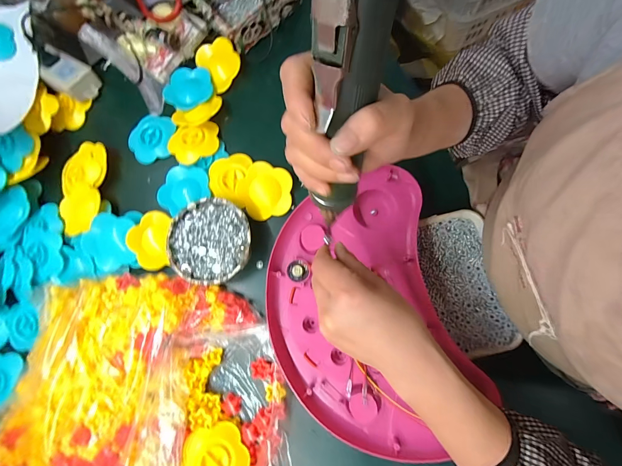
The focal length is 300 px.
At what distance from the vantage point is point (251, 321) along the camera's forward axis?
398 millimetres

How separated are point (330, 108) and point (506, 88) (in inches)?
8.65

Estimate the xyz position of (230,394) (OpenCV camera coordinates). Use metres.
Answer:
(-0.107, 0.216, 0.402)

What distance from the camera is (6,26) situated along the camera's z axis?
499 mm

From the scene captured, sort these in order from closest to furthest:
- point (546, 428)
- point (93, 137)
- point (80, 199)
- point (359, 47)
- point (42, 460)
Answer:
point (359, 47), point (546, 428), point (42, 460), point (80, 199), point (93, 137)

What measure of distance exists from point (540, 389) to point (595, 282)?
26.8 centimetres

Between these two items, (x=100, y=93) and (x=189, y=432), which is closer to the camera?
(x=189, y=432)

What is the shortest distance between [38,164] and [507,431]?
26.95 inches

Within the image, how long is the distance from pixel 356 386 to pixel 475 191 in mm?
299

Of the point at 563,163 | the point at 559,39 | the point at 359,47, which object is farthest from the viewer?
the point at 559,39

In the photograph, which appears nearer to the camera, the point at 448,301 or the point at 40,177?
the point at 448,301

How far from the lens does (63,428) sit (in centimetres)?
37.4

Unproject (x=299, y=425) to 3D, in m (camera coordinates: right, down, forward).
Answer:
(-0.015, 0.248, 0.386)

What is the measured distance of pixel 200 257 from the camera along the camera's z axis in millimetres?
409

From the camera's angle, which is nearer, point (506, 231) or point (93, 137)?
point (506, 231)

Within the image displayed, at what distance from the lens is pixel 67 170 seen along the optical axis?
0.477 metres

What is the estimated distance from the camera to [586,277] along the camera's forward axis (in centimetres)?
19.9

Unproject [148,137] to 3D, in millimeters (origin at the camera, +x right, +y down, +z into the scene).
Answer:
(-257, -151, 475)

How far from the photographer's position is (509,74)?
0.936ft

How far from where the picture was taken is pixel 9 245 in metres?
0.451

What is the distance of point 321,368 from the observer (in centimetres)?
37.0

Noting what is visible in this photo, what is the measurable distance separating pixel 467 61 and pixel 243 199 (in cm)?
31.6

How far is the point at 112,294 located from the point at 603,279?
20.28 inches
